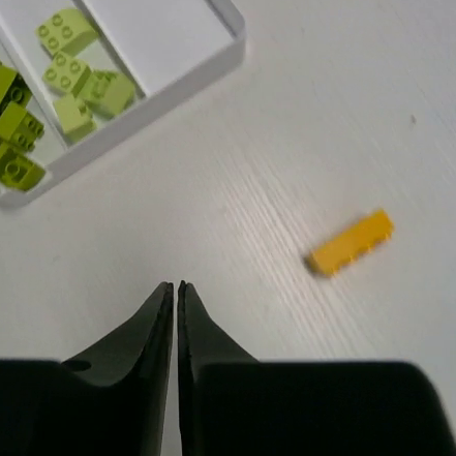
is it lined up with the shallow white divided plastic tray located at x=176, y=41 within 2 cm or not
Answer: No.
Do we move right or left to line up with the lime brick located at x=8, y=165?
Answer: The lime brick located at x=8, y=165? left.
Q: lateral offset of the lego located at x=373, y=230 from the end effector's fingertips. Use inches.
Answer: Approximately 5.5 in right.
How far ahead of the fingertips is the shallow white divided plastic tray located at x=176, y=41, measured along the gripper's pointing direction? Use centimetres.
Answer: 30.0 cm from the fingertips.
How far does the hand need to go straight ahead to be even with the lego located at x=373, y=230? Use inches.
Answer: That'd be 4.8 in.
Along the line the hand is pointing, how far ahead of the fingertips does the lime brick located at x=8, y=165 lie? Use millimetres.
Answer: Approx. 192 mm.
